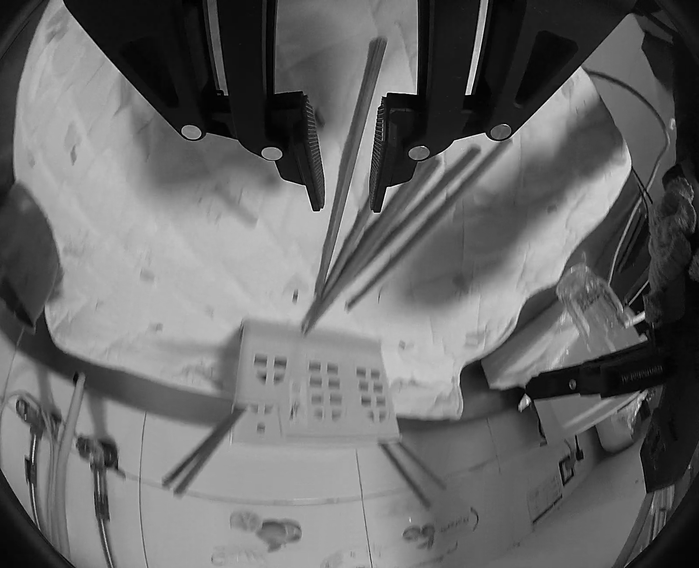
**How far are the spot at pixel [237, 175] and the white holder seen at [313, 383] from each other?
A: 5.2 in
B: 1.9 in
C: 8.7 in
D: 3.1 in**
C

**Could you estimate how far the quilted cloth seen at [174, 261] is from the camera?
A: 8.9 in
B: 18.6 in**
A

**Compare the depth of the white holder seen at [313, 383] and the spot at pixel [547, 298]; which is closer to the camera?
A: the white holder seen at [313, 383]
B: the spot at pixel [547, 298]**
A

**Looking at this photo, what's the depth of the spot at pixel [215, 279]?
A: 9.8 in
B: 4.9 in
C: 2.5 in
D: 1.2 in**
A

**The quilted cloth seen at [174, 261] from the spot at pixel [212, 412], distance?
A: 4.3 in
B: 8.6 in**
B

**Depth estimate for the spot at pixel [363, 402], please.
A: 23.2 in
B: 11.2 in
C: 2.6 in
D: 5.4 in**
B

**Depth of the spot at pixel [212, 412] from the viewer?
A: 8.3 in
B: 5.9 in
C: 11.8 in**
C

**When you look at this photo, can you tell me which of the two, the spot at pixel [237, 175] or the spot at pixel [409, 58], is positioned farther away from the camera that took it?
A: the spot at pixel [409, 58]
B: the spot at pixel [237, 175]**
B

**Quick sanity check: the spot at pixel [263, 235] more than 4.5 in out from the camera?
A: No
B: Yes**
B

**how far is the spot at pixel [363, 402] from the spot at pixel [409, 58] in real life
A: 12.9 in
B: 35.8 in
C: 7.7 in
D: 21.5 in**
A

